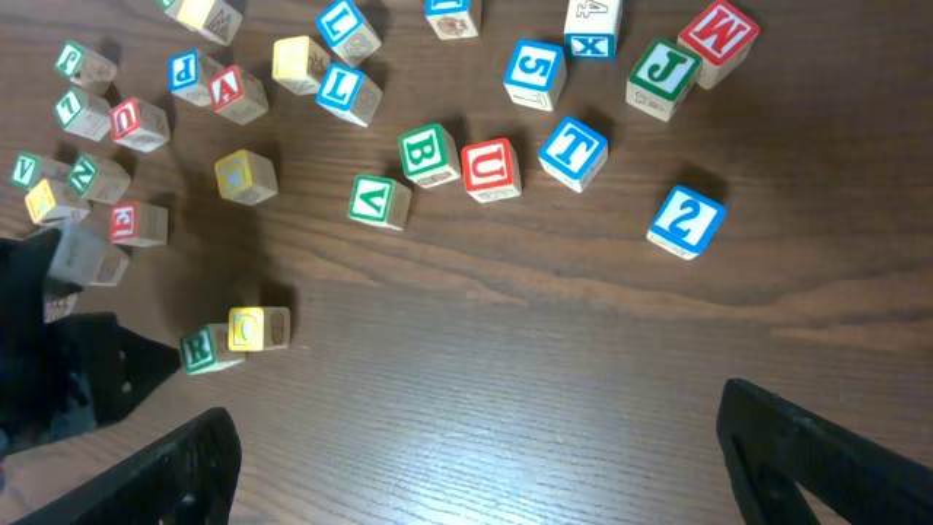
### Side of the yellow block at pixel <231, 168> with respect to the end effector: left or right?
left

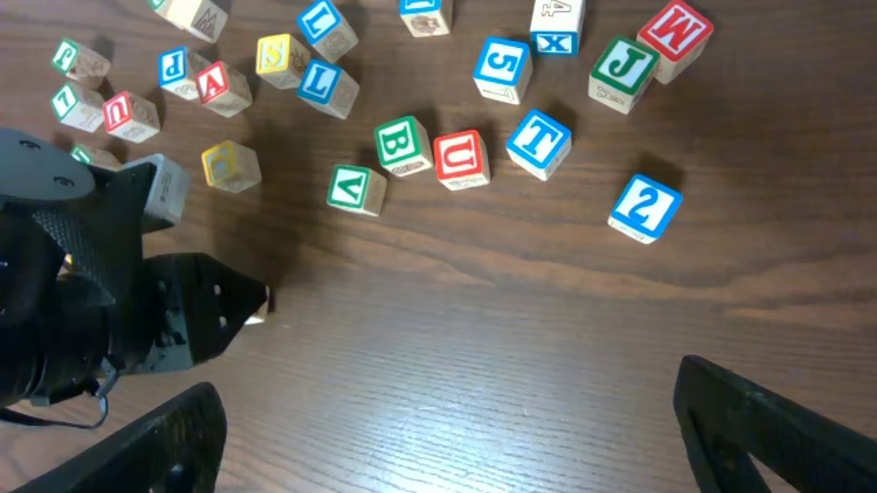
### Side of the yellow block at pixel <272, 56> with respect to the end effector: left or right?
left

